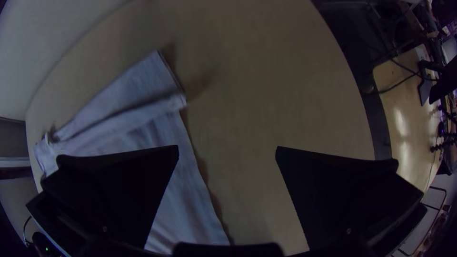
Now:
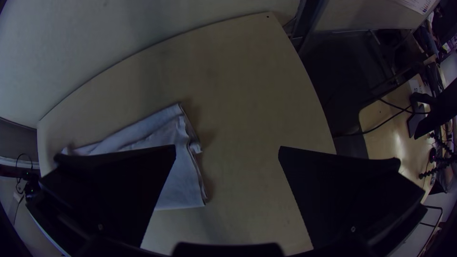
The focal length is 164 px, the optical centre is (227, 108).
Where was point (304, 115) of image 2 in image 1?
[321, 56]
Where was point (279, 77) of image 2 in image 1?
[285, 14]
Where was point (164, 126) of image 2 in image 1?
[143, 79]
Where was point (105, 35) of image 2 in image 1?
out of view
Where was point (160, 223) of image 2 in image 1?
hidden
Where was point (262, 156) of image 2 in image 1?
[274, 107]
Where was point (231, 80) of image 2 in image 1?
[226, 17]
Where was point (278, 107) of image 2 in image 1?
[288, 46]
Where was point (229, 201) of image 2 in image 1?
[233, 175]
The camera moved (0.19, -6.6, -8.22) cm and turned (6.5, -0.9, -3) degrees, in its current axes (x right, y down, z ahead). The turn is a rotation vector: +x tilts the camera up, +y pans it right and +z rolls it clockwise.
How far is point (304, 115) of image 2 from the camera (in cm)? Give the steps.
Same point in image 1: (321, 56)
Lens distortion: too large to triangulate
Depth by eye: about 31.8 cm
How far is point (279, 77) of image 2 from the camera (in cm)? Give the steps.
Same point in image 1: (285, 14)
Lens distortion: too large to triangulate
Depth by eye: about 34.2 cm
